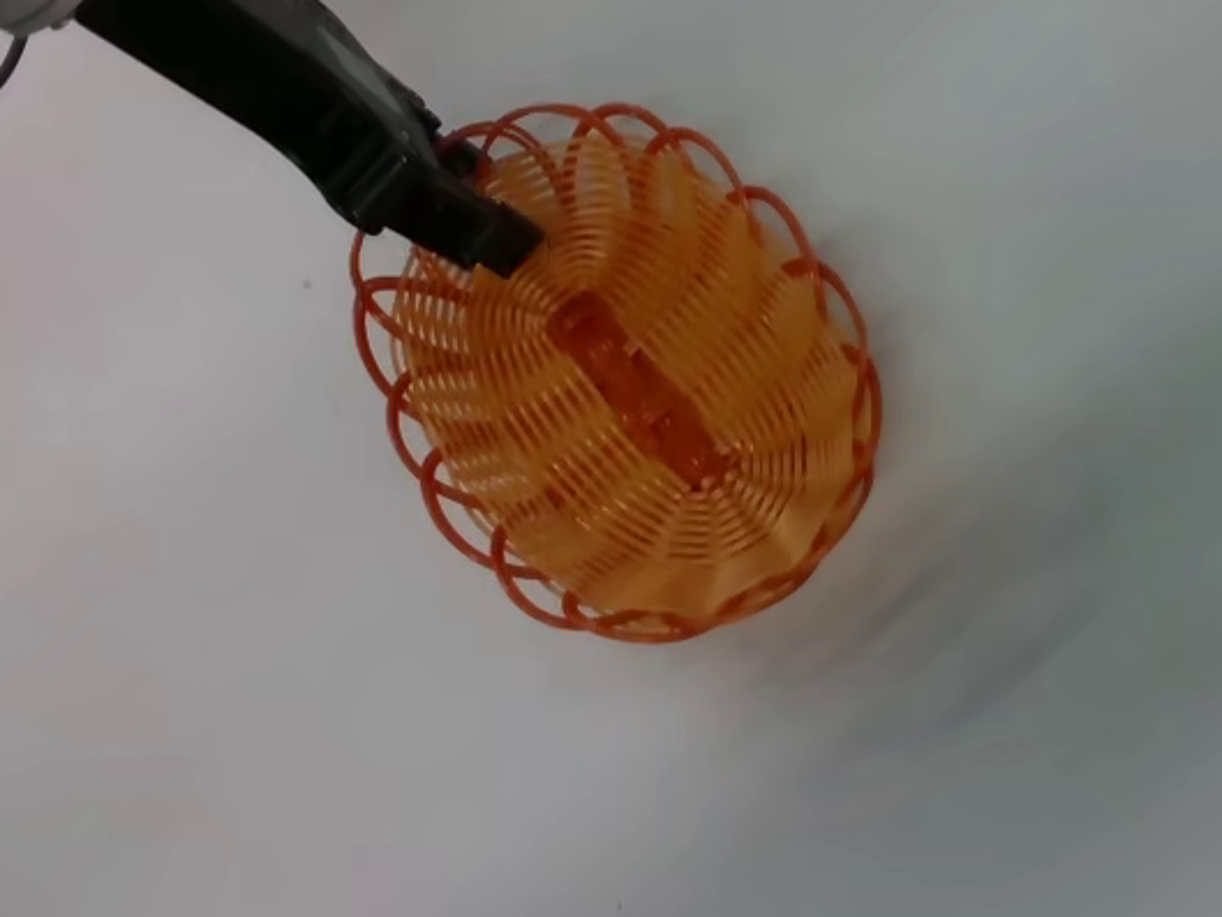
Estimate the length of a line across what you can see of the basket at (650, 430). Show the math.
Physical span ≈ 11.9 cm
Edges: (411, 469), (822, 264)
Apparent span = √((822 - 411)² + (469 - 264)²) = 459 px
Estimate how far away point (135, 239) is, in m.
0.415
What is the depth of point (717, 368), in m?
0.338
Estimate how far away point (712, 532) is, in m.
0.335
